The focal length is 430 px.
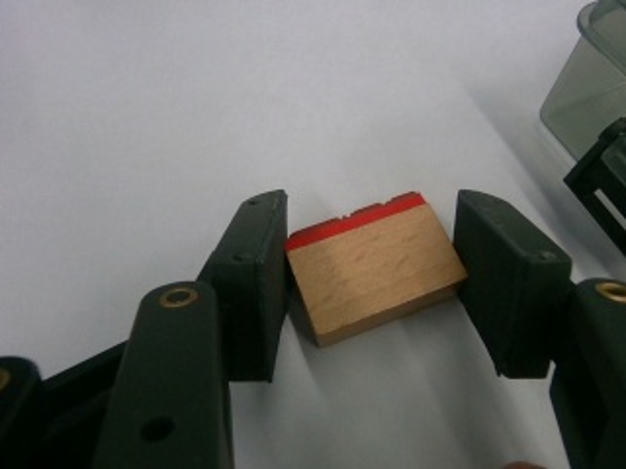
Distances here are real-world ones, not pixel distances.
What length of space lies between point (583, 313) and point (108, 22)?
0.165 metres

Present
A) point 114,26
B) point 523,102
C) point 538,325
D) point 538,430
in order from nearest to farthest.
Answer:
point 538,325, point 538,430, point 523,102, point 114,26

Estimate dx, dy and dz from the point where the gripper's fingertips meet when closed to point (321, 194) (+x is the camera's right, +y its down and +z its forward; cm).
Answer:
(-1.4, -1.7, 0.5)

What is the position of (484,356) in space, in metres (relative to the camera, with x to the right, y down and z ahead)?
(0.040, 0.028, 0.096)

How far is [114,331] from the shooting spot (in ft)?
0.343

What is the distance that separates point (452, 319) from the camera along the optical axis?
0.100m

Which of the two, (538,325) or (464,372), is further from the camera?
(464,372)

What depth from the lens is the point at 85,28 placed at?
14.9cm

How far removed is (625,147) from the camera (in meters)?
0.088

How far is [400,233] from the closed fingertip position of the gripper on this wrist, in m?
0.026

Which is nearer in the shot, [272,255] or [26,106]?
[272,255]

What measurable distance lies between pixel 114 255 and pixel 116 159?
0.030 meters

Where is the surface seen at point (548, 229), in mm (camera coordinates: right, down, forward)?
(62, -1, 108)

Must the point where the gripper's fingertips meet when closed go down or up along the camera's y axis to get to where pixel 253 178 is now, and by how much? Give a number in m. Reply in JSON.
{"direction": "up", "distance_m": 0.022}

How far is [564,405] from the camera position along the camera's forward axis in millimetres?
63

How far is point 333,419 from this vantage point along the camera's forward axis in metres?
0.093

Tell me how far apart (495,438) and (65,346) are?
0.328ft

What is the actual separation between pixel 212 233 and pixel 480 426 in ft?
0.260

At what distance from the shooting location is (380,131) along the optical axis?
0.124 meters

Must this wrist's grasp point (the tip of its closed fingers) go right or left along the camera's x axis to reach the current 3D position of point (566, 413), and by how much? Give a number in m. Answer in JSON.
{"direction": "right", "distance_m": 0.023}

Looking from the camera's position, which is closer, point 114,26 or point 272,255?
point 272,255

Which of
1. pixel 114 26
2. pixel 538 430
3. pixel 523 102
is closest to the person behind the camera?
pixel 538 430

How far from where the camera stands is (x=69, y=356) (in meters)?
0.103

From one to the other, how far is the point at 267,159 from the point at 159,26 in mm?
68

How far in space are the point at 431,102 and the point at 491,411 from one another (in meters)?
0.088

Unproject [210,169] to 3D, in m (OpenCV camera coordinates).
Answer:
(-0.029, -0.019, 0.122)

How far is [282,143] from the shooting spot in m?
0.124
